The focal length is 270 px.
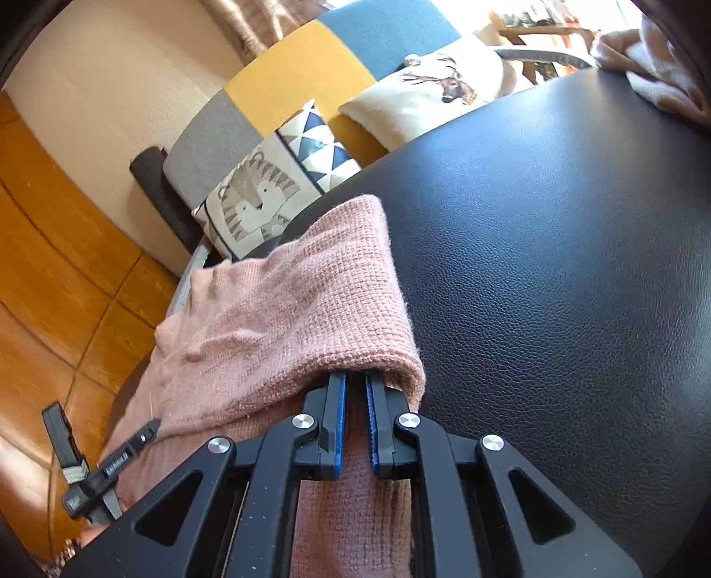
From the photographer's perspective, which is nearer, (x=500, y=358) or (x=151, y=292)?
(x=500, y=358)

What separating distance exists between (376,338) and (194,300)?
335 millimetres

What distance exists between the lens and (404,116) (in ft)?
1.751

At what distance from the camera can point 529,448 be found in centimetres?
7.3

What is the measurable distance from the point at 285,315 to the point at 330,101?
28.53 inches

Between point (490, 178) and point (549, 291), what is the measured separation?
10.7 cm

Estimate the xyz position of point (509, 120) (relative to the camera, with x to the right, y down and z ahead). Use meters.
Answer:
(0.158, -0.175, 0.198)

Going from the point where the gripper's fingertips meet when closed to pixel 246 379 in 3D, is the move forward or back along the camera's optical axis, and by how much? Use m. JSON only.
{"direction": "forward", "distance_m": 0.028}

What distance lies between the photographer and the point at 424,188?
0.209m

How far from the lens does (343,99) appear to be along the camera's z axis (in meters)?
0.629

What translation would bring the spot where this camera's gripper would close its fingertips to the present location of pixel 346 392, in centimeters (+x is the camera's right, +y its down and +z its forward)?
(-0.3, 0.2, -2.4)

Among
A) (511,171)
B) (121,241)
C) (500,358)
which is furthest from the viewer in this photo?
(121,241)

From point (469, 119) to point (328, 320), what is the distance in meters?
0.278

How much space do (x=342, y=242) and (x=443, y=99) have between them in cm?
57.8

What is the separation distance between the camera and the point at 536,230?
0.123 m

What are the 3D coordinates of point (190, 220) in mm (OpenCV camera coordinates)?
(-609, -287, 882)

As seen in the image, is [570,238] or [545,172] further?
[545,172]

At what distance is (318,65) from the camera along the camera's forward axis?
57.3cm

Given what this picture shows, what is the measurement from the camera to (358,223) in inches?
7.24

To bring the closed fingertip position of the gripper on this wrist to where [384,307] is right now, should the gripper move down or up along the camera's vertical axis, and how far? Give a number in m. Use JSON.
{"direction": "up", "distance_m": 0.031}

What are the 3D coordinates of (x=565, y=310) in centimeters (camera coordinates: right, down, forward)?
(9.4, 0.6, 9.2)

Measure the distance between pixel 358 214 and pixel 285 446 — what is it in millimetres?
163

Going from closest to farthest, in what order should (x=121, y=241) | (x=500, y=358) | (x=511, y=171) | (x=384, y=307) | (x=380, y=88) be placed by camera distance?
1. (x=500, y=358)
2. (x=384, y=307)
3. (x=511, y=171)
4. (x=380, y=88)
5. (x=121, y=241)

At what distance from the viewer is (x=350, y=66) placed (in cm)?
57.5

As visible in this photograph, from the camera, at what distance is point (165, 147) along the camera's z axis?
0.823 meters

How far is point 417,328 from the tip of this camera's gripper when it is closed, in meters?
0.039

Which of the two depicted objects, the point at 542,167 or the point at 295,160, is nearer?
the point at 542,167
